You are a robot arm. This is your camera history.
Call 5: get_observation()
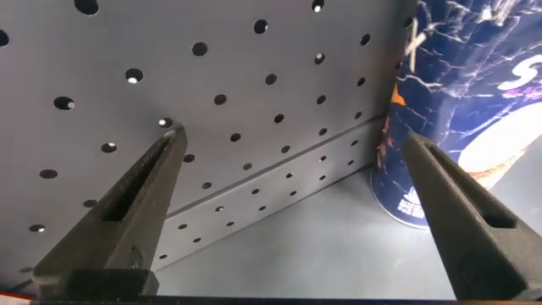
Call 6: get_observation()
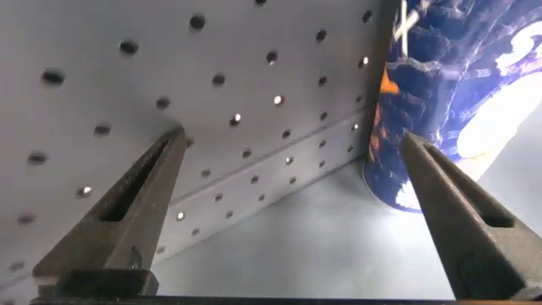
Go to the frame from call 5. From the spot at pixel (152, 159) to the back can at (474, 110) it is fourteen centimetres.
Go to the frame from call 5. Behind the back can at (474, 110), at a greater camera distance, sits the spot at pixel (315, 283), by five centimetres.
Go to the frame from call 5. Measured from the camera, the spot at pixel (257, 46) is eleven centimetres away.
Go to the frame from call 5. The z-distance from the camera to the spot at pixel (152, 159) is ten centimetres.
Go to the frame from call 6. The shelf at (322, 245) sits eighteen centimetres from the camera.
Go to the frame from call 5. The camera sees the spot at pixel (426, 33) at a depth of twelve centimetres.
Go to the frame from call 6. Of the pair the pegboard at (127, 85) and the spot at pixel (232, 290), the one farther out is the spot at pixel (232, 290).
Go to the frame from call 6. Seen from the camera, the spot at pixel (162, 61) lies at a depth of ten centimetres.
